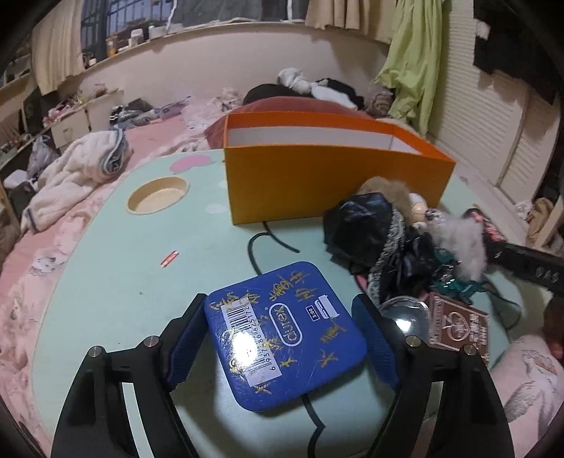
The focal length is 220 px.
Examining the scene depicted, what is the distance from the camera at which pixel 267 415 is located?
7.9 centimetres

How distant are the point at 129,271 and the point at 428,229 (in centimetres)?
23.6

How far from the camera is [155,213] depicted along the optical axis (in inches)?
7.37

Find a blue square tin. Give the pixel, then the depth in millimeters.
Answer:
(286, 335), 86 millimeters

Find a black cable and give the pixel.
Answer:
(250,254)

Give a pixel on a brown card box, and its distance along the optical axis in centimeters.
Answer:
[458, 324], 9.0 centimeters

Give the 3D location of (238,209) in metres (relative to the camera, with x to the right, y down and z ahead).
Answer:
(-0.034, -0.023, 0.168)

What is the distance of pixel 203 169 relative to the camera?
0.253m

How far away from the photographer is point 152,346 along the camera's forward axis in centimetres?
6.5

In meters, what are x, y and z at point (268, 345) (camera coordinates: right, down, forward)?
(-0.006, 0.045, 0.083)

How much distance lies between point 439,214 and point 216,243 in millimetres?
184

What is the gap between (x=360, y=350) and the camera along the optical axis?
8.2 cm

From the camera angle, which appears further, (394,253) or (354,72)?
(354,72)

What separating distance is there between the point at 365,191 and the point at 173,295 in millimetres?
152

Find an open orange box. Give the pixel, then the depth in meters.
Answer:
(328, 183), 0.164 meters

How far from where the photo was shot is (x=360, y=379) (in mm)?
92

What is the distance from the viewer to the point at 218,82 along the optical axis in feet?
3.472

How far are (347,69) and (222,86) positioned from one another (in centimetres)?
80.5

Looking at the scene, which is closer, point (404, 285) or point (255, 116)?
point (404, 285)

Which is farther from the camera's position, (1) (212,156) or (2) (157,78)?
(2) (157,78)

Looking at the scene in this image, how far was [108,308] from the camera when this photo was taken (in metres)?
0.110

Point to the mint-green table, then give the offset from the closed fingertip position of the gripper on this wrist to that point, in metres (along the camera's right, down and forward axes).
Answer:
(116, 282), offset (-0.124, -0.002, -0.004)

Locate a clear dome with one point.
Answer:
[405, 314]
